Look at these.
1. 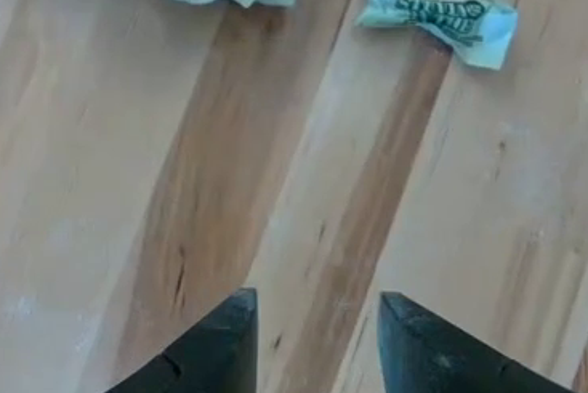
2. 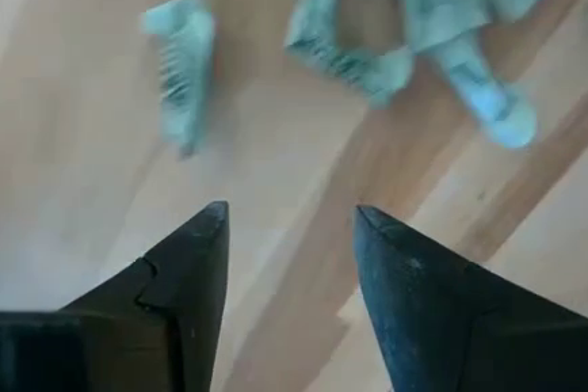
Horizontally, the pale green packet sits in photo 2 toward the left.
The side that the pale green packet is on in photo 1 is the right.
